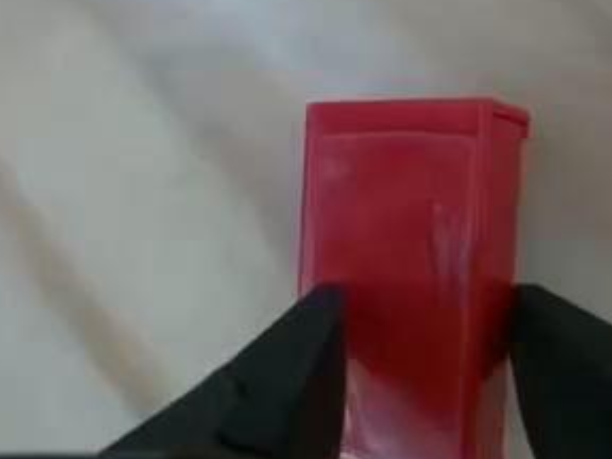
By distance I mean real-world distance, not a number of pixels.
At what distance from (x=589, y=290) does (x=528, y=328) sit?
0.023m

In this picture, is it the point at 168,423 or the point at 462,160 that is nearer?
the point at 168,423

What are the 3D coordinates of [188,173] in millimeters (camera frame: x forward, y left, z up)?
(135, 22, 11)

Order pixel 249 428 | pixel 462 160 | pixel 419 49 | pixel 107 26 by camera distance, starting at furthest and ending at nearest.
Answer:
pixel 107 26 > pixel 419 49 > pixel 462 160 > pixel 249 428

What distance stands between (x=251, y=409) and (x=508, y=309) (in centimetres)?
5.3

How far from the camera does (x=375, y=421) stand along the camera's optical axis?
0.348ft

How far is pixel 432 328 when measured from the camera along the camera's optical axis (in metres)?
0.100

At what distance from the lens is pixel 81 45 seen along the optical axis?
141mm

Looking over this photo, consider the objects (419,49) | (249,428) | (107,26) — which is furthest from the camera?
(107,26)

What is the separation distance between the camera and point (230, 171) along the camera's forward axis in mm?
132

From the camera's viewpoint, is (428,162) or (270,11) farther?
(270,11)

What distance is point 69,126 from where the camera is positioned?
14.3 cm

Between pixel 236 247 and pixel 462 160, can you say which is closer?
pixel 462 160

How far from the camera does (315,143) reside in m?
0.110

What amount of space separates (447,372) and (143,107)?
7.8 cm

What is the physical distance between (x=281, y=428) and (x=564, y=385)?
39 mm

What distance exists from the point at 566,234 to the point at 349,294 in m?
0.038

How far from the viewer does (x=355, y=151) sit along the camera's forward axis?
0.348 feet

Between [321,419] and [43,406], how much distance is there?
92mm

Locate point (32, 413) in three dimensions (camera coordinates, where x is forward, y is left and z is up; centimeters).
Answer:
(15.4, 5.8, -3.9)

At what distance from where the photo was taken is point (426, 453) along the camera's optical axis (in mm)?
102

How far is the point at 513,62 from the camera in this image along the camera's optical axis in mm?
112

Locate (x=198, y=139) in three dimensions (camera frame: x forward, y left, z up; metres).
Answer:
(0.133, 0.020, 0.017)
